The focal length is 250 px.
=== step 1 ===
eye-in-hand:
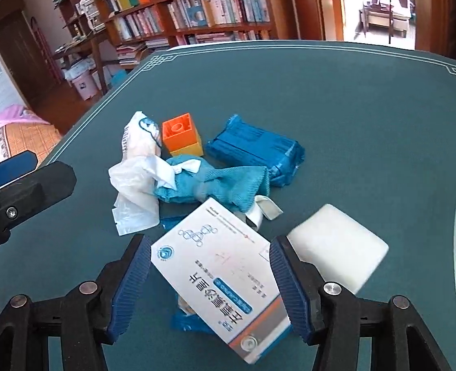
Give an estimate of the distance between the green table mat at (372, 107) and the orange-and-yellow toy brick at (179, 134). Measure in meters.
Approximately 0.226 m

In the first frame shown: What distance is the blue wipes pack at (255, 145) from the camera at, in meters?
Approximately 0.231 m

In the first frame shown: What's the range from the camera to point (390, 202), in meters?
Approximately 0.180 m

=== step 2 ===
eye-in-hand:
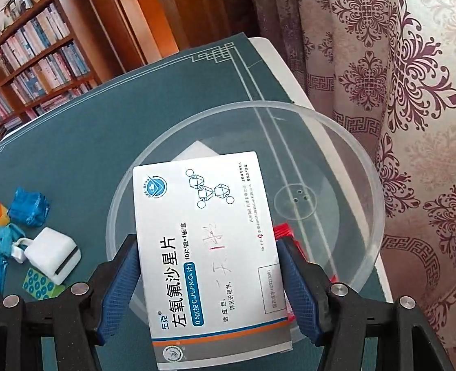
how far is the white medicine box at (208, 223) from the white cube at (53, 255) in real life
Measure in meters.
Approximately 0.184 m

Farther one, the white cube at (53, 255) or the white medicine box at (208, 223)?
The white cube

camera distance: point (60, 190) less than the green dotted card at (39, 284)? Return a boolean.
False

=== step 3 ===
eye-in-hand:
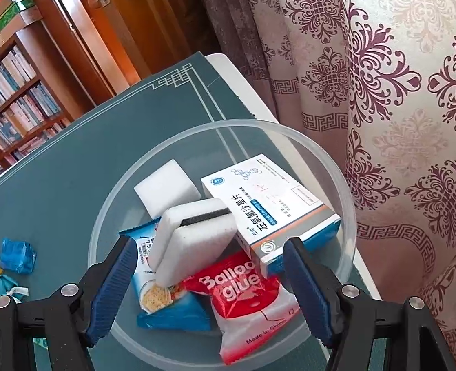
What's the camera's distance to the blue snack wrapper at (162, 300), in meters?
Approximately 0.169 m

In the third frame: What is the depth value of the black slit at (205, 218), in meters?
Approximately 0.147 m

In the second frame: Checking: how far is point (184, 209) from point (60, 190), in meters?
Approximately 0.279 m

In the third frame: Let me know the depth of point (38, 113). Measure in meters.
Approximately 1.080 m

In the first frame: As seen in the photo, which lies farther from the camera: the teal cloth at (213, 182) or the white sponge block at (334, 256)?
The teal cloth

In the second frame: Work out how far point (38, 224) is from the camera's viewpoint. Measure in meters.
Approximately 0.261 m

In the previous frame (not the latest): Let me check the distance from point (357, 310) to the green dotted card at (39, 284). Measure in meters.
Approximately 0.282 m

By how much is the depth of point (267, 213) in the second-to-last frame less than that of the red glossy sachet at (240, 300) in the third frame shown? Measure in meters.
0.028 m

